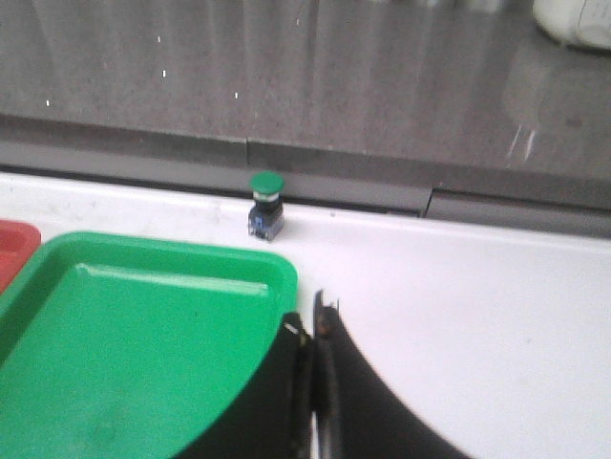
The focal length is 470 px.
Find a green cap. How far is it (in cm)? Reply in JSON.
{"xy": [265, 182], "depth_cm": 51.3}
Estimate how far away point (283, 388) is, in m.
0.08
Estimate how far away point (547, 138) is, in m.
0.59
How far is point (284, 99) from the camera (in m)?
0.62
